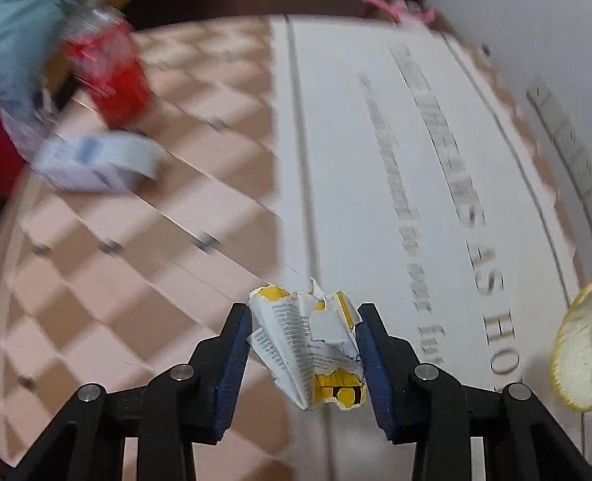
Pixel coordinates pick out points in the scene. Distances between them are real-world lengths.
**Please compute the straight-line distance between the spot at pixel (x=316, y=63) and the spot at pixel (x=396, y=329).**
about 27.9 centimetres

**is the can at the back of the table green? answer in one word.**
red

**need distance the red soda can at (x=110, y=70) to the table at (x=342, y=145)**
about 21.8 centimetres

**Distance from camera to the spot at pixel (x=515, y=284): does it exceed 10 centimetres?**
yes

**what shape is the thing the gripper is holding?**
it's an irregular, crumpled lump.

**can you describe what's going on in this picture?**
a black gripper is holding, or about to grab, a crumpled piece of printed paper with yellow patches. below it is a table covering with a brown and cream diamond pattern and a white strip with writing on it. a can and a small box sit farther back on the left, and part of a pale round object with a yellowish rim shows at the right edge.

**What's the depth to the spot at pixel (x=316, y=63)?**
about 31.2 centimetres

